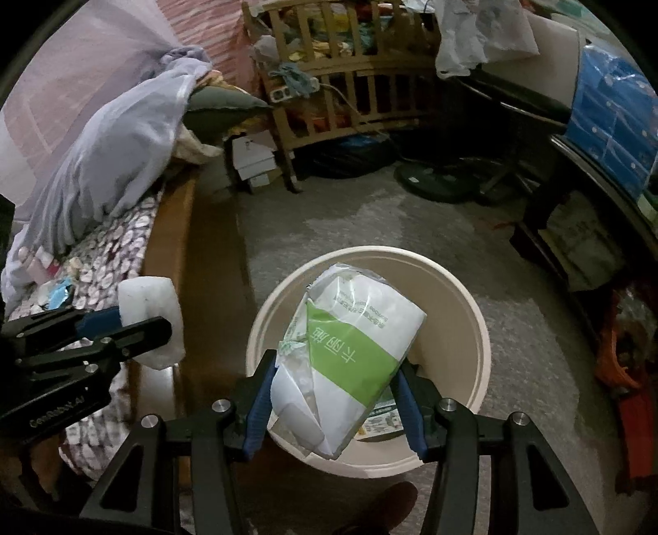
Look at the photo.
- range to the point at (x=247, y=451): 6.2 cm
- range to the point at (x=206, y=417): 6.8 cm
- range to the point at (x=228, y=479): 4.6 cm
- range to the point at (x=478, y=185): 84.4 cm
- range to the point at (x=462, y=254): 72.6 cm
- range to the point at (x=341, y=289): 10.8 cm
